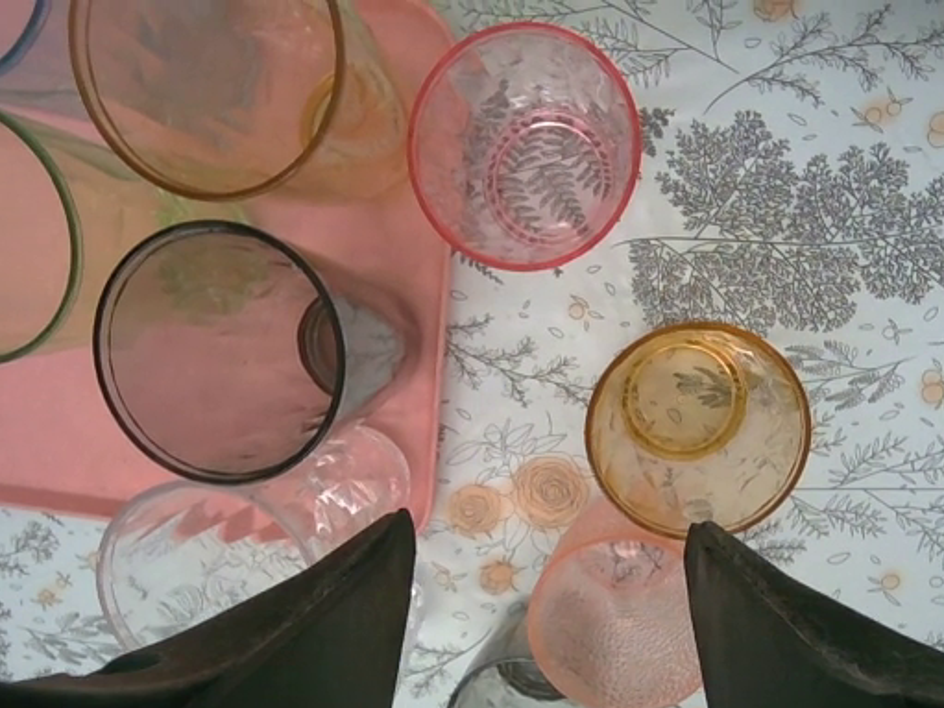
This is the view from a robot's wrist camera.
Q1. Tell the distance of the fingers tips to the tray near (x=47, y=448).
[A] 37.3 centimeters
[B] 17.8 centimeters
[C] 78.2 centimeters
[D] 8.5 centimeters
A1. [A]

